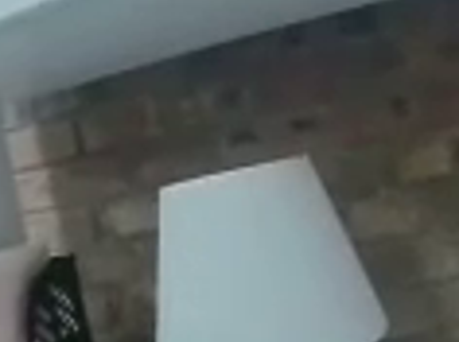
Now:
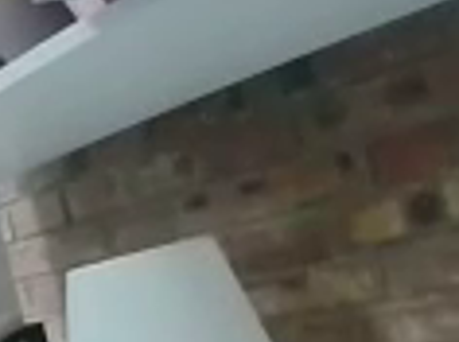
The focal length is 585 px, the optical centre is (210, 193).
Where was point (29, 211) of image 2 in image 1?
[33, 140]
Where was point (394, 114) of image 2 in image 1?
[446, 66]
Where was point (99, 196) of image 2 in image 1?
[123, 126]
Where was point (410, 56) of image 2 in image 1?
out of view
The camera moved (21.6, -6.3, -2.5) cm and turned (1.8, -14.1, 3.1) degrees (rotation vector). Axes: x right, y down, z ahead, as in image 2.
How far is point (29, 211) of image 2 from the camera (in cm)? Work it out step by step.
Same point in image 1: (33, 140)
Lens distortion: too large to triangulate
Depth by eye ≈ 84.1 cm
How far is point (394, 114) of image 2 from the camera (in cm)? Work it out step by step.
Same point in image 1: (446, 66)
Lens distortion: too large to triangulate
Depth by eye ≈ 56.5 cm
